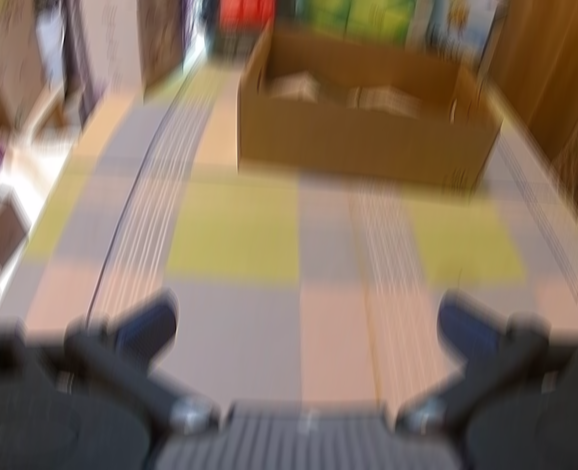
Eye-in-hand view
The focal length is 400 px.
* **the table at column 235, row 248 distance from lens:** 45.3 cm
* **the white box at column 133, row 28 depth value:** 54.5 cm
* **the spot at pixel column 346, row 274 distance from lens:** 44.0 cm
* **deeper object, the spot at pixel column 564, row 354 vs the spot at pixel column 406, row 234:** the spot at pixel column 406, row 234
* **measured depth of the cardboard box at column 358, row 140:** 48.7 cm
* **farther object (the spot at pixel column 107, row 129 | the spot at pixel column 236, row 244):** the spot at pixel column 107, row 129
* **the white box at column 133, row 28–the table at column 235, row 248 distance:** 40.2 cm
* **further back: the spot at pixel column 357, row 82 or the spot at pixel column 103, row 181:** the spot at pixel column 357, row 82
